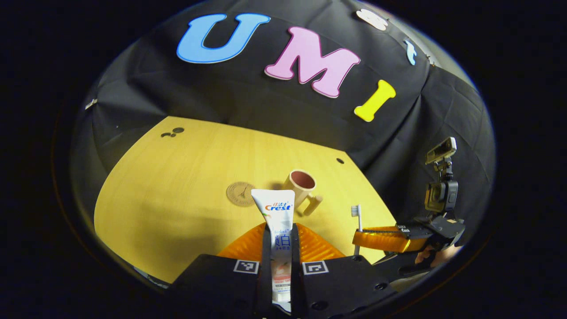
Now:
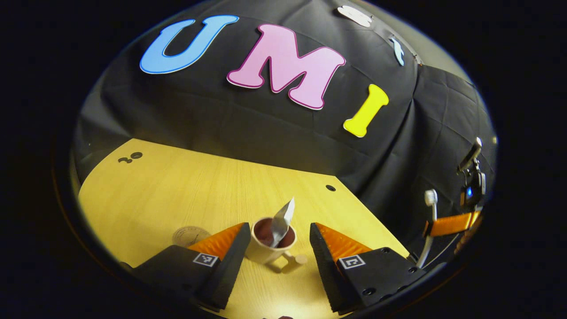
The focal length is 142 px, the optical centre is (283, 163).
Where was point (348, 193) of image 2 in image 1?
[354, 167]
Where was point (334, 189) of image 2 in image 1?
[342, 162]
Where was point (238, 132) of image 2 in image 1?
[270, 112]
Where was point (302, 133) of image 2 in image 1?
[320, 115]
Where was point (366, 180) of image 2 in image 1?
[371, 159]
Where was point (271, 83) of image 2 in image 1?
[299, 76]
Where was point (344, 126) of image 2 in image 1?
[355, 112]
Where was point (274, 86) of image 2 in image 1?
[301, 78]
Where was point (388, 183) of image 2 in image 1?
[390, 164]
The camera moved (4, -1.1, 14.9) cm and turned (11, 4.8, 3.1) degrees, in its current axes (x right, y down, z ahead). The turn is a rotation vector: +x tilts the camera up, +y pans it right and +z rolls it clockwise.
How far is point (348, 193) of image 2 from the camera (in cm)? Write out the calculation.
In image 1: (354, 167)
Lens distortion: too large to triangulate
Estimated depth ~ 66.1 cm
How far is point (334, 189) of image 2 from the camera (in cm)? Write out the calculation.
In image 1: (342, 162)
Lens distortion: small
Without the rotation = (342, 162) rotated by (-11, -4.8, -3.1) degrees = (330, 186)
Disparity in x = 330 - 334 = -4 px, too small to triangulate
Estimated depth ~ 63.8 cm
